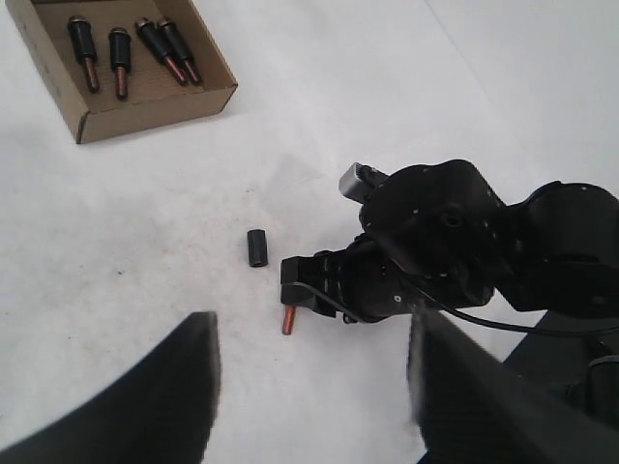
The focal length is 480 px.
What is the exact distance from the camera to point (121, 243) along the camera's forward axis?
0.402 m

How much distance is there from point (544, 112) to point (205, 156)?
1.880 feet

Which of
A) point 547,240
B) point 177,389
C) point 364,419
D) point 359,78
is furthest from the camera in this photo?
point 359,78

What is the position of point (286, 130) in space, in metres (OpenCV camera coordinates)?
(-0.027, -0.091, 0.542)

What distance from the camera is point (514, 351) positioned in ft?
1.906

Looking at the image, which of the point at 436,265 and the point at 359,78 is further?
the point at 359,78

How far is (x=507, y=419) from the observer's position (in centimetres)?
7.1

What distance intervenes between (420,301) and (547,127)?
22.45 inches

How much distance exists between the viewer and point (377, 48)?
2.246ft

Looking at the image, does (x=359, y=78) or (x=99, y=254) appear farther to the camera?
(x=359, y=78)

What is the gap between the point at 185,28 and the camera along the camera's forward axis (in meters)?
0.488

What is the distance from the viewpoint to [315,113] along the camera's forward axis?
575 millimetres

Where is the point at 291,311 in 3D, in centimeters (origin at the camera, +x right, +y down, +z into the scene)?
(-1.8, 9.5, 45.0)

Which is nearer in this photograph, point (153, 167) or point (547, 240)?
point (547, 240)

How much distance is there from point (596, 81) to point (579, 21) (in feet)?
0.334

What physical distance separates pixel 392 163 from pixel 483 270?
1.094 ft

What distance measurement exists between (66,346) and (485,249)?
0.983ft

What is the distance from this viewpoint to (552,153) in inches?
29.77

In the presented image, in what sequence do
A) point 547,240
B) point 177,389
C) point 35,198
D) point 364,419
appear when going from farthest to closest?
point 364,419 → point 35,198 → point 547,240 → point 177,389

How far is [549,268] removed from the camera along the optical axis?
0.260 m

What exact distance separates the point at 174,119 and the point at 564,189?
342mm

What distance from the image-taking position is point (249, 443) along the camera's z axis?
0.392m

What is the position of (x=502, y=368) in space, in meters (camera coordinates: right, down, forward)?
(0.035, 0.029, 0.088)
